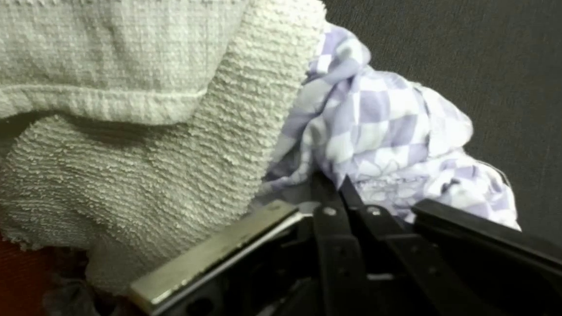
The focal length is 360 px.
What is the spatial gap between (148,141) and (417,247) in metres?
0.128

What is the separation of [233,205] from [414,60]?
3.897ft

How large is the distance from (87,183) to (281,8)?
0.448ft

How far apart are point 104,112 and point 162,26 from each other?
0.044 metres

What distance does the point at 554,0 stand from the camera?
60.10 inches

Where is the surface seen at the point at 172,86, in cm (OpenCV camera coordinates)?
(-4.4, -2.9, 14.5)

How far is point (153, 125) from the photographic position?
6.48 inches

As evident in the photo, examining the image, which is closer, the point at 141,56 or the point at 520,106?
the point at 141,56

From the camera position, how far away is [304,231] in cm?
12.0

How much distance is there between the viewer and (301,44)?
15.5 cm

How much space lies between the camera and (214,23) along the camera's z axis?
0.143m

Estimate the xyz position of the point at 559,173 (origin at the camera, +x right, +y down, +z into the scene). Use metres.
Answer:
(1.069, 0.059, 1.399)

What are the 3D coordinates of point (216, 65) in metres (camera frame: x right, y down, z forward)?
(-0.027, -0.039, 0.150)

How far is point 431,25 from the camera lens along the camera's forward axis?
1.262 meters

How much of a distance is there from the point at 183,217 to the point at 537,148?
1565 millimetres

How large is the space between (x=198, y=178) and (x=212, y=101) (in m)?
0.039

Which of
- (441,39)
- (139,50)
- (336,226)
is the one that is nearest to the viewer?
(336,226)

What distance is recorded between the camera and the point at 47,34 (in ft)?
0.468

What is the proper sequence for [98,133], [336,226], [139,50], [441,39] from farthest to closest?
[441,39] → [98,133] → [139,50] → [336,226]

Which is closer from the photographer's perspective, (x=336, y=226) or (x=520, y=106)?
(x=336, y=226)

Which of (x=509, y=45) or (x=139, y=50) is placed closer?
(x=139, y=50)

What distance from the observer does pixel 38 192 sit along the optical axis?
206mm

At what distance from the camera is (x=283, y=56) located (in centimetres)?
15.4
